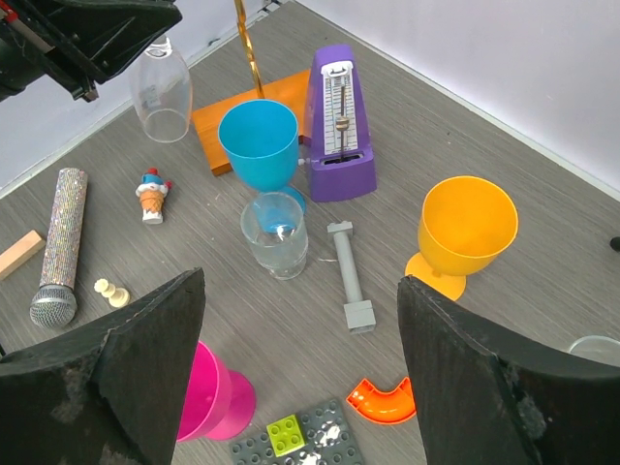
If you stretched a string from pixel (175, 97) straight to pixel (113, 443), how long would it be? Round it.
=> The distance of pixel (175, 97) from pixel (113, 443) is about 15 inches.
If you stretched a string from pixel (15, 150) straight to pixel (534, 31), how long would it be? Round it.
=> The distance of pixel (15, 150) from pixel (534, 31) is about 31 inches.
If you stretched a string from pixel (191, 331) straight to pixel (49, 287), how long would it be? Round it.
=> The distance of pixel (191, 331) from pixel (49, 287) is about 18 inches.
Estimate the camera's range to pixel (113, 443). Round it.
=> Measured from the camera, pixel (113, 443) is 3 inches away.
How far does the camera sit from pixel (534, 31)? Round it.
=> The camera is separated from pixel (534, 31) by 20 inches.
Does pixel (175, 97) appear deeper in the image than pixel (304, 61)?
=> no
